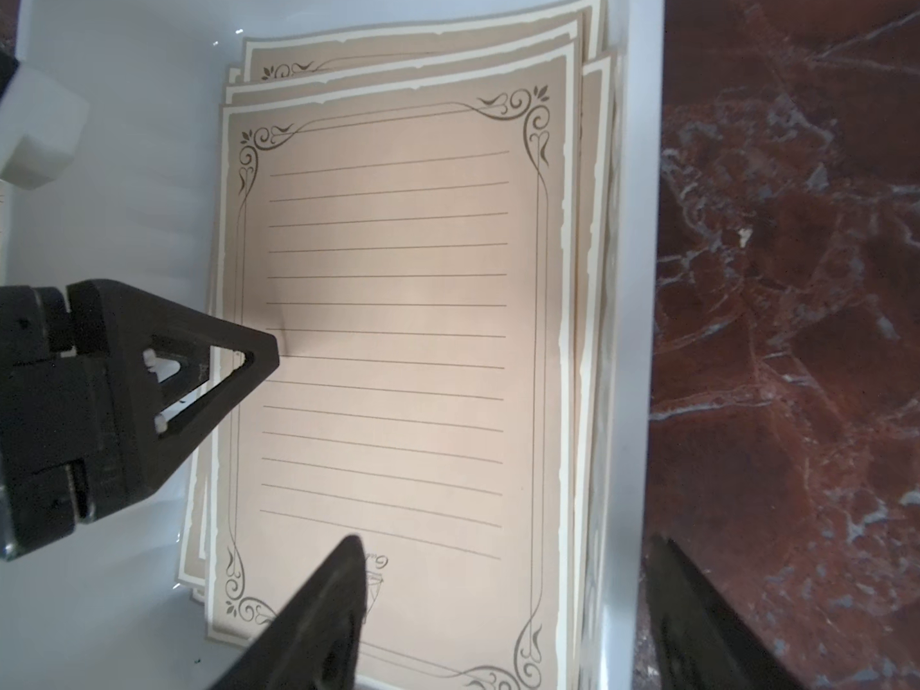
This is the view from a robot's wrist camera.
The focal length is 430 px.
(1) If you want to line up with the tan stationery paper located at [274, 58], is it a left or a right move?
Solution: left
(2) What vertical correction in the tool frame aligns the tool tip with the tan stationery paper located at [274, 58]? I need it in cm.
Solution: up 9.5 cm
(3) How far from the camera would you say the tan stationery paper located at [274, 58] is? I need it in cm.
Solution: 22.0 cm
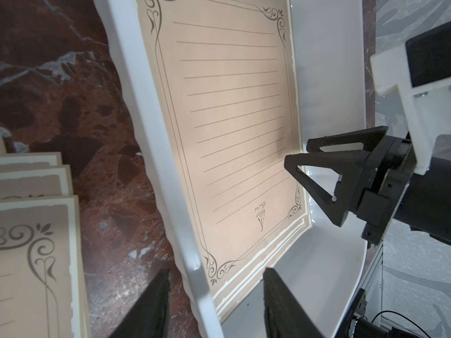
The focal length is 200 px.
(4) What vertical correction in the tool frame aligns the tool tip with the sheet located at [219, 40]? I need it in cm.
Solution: up 10.3 cm
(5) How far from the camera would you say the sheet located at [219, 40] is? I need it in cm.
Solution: 17.0 cm
